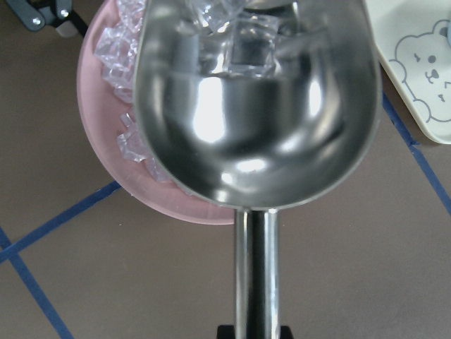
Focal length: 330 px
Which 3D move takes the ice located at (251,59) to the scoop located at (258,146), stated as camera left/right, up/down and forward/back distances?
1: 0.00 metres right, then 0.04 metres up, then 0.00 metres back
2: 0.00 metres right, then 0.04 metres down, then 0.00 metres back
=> 2
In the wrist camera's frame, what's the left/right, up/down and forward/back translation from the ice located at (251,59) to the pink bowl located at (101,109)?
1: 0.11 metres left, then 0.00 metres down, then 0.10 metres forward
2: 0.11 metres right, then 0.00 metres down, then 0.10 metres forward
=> 1
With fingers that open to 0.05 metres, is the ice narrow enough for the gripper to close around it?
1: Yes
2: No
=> 1
